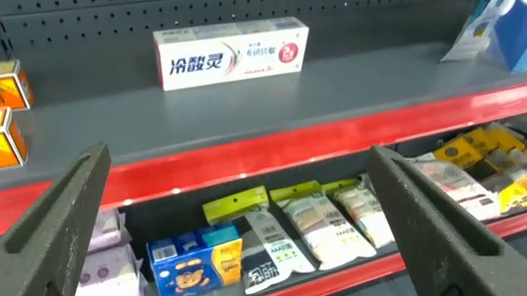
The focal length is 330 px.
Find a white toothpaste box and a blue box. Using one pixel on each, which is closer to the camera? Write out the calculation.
White toothpaste box: at (210, 55), depth ≈ 40.0 cm
Blue box: at (196, 256), depth ≈ 56.7 cm
Compare the depths: 40.0 < 56.7
Closer to the camera: white toothpaste box
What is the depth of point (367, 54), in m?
0.490
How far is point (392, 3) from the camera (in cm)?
64.5
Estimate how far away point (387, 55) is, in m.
0.489
